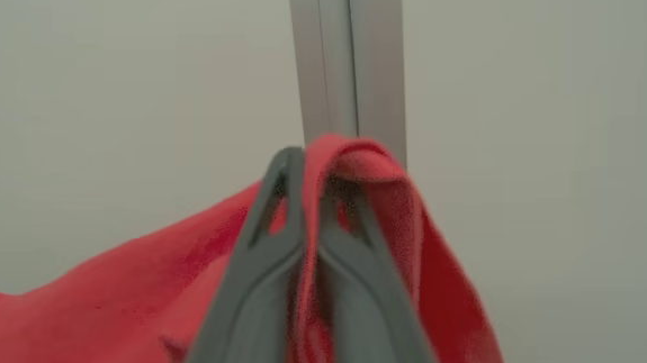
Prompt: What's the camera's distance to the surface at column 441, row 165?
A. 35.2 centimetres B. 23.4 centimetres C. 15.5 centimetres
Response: A.

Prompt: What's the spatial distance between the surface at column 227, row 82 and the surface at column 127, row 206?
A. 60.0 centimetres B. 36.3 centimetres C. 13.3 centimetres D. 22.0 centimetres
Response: C.

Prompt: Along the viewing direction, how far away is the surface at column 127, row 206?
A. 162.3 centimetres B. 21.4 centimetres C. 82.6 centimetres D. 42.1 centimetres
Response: D.

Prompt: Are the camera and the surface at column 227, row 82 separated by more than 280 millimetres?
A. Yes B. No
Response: A.

